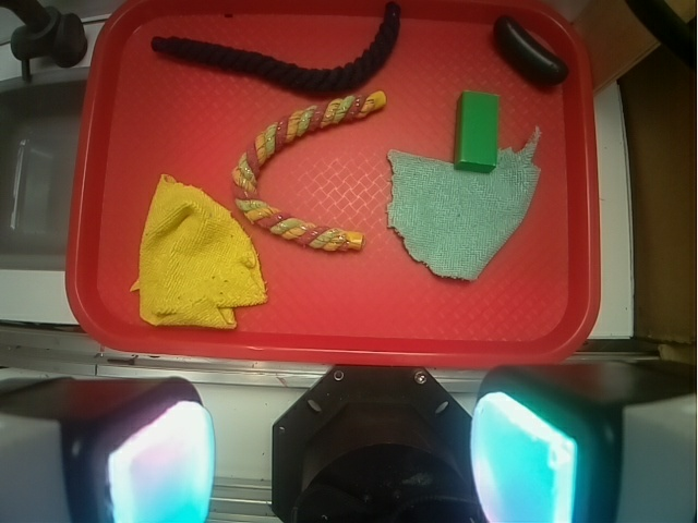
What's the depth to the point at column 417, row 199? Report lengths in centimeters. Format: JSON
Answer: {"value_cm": 28.6}
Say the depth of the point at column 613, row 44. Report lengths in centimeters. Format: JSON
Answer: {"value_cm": 24.8}
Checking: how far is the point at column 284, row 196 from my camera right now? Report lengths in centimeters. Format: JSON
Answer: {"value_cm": 29.1}
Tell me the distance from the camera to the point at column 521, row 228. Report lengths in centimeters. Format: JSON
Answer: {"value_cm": 28.6}
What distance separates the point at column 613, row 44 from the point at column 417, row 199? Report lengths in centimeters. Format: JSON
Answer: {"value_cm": 19.4}
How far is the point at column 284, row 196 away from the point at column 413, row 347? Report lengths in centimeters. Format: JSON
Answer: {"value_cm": 15.7}
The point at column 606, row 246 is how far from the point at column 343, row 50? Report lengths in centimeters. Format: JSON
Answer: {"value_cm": 27.9}
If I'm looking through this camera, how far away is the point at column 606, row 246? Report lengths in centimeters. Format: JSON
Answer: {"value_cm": 28.7}
